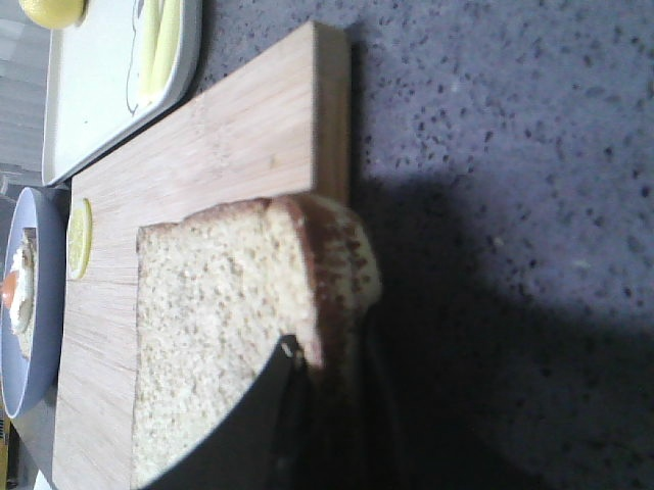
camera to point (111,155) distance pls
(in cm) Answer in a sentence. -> The z-distance from the camera to point (111,155) is 32.6 centimetres.
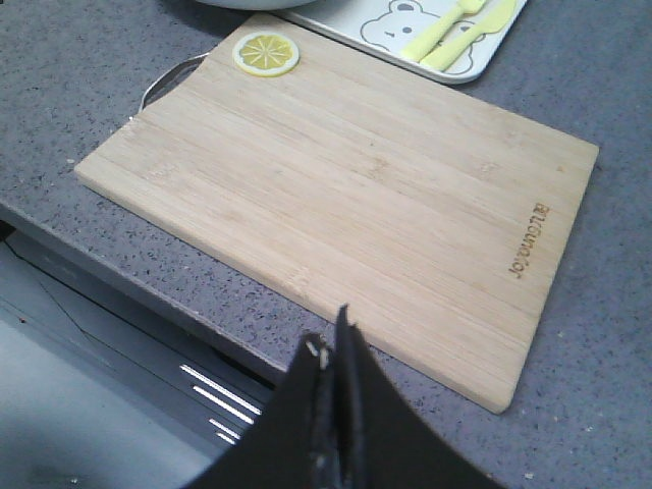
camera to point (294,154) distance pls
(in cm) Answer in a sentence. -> The z-distance from the camera to point (294,154) is 38.5 centimetres.
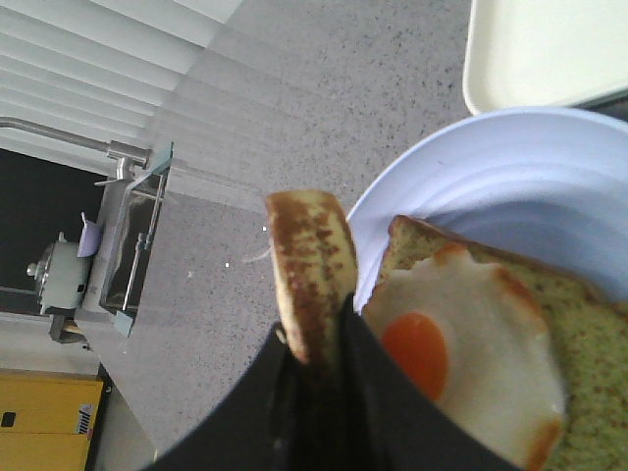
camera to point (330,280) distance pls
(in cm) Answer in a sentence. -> The z-distance from the camera to point (330,280) is 10.5 centimetres.
